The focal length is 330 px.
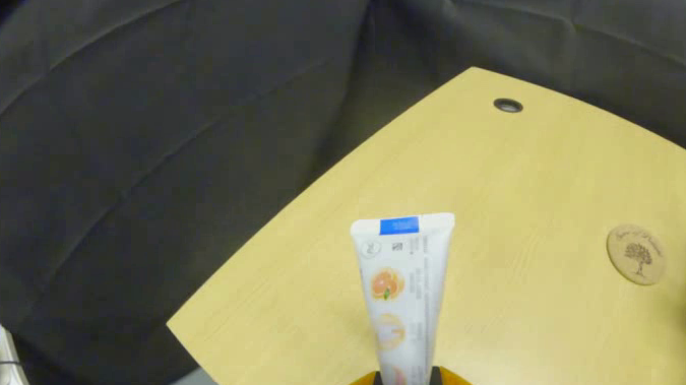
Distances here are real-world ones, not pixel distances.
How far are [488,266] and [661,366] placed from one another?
0.267 m

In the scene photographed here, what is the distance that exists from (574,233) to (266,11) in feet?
2.641

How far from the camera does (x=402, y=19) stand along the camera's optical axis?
832 millimetres

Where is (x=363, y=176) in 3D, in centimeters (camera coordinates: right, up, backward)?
(2.9, 2.7, -47.9)

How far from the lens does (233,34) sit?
2.065 ft

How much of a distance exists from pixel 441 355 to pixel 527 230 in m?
0.213

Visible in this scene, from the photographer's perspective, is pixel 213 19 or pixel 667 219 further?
pixel 213 19

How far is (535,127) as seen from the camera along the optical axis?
52.1cm

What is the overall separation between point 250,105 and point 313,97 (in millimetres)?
214

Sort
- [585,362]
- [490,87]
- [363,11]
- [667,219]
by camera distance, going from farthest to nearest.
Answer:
1. [363,11]
2. [490,87]
3. [667,219]
4. [585,362]

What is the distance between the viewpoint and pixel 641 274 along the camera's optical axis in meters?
0.267

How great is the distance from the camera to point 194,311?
1.155ft

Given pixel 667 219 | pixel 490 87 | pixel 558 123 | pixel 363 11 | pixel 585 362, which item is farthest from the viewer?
pixel 363 11

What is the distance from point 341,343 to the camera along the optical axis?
299mm

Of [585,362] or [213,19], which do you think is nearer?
[585,362]

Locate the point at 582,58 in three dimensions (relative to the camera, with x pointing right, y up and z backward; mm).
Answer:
(540, 398, -561)

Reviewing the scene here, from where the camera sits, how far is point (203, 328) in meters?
0.332

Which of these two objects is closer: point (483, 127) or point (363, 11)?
point (483, 127)

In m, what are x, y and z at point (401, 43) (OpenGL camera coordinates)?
(0.154, 0.524, -0.888)

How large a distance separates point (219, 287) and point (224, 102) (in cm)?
51.7

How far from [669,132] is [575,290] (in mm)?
620

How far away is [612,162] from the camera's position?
428 millimetres

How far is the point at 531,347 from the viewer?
9.84 inches
